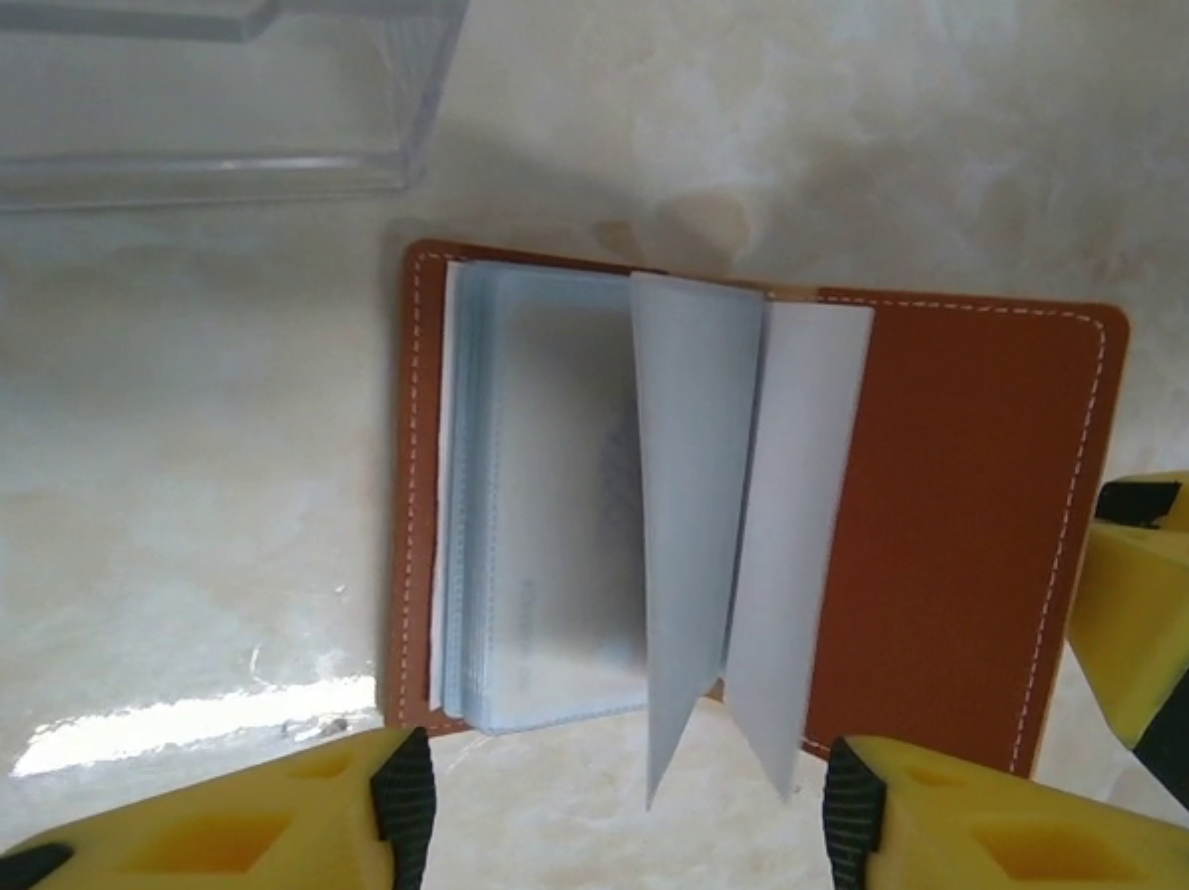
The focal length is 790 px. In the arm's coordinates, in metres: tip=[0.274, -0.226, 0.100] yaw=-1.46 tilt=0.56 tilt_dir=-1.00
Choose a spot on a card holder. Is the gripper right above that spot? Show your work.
Card holder: pixel (976, 518)
Going straight down, the gripper lands at: (444, 578)
Offset right in the picture ≈ 0.084 m
Offset up in the picture ≈ 0.017 m
Picture right, in the arm's axes = (cos(yaw), sin(yaw)) = (cos(-1.46), sin(-1.46)) = (0.111, -0.994)
Picture up, in the arm's axes = (-sin(yaw), cos(yaw)) = (0.994, 0.111)
Move = offset right × picture right + offset up × picture up = 0.084 × (0.111, -0.994) + 0.017 × (0.994, 0.111) = (0.026, -0.082) m
Target = tip + move = (0.274, -0.226) + (0.026, -0.082) = (0.300, -0.308) m
Length of the move = √(0.026² + (-0.082)²) = 0.086 m
Lined up (within 0.02 m)? 0.086 ≥ 0.02, so no
